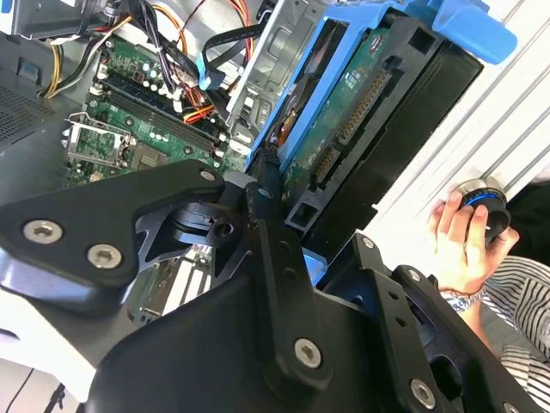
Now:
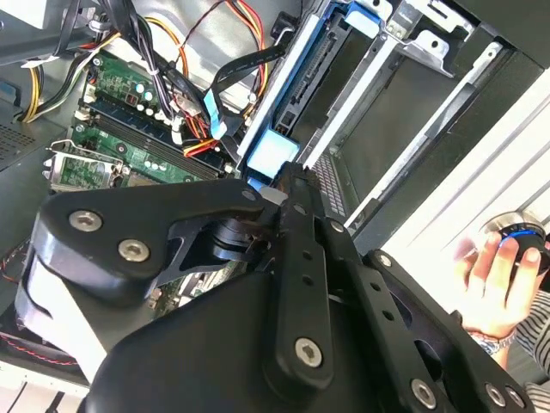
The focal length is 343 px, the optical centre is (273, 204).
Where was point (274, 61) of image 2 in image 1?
[257, 38]
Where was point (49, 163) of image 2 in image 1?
[67, 133]
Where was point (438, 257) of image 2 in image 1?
[413, 222]
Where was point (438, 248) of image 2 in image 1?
[413, 213]
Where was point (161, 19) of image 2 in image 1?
[164, 7]
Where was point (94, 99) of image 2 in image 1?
[106, 76]
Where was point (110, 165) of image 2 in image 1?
[119, 136]
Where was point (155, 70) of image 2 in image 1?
[160, 48]
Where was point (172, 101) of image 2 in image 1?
[173, 75]
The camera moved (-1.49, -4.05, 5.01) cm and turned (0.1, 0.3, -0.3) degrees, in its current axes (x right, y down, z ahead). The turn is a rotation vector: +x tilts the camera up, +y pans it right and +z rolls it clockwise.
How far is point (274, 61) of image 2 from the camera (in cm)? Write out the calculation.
In image 1: (257, 38)
Lens distortion: small
With the camera's turn undone = (257, 38) rotated by (-0.1, -0.3, 0.3) degrees = (256, 39)
Parallax in y = 39 - 61 = -22 px
Pixels from centre = 39 - 204 = -165 px
Depth = (focal length * move down - pixels from centre * move ahead) / parallax = (343 * (-4.05) - (-165) * 5.01) / (-22) = (-1389.15 - (-826.65)) / (-22) = -562.5 / (-22) = 25.6 cm
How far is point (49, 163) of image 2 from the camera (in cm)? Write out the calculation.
In image 1: (67, 133)
Lens distortion: small
With the camera's turn undone = (67, 133) rotated by (-0.1, -0.3, 0.3) degrees = (65, 132)
Parallax in y = 132 - 163 = -31 px
Pixels from centre = 132 - 204 = -72 px
Depth = (focal length * move down - pixels from centre * move ahead) / parallax = (343 * (-4.05) - (-72) * 5.01) / (-31) = (-1389.15 - (-360.72)) / (-31) = -1028.43 / (-31) = 33.2 cm
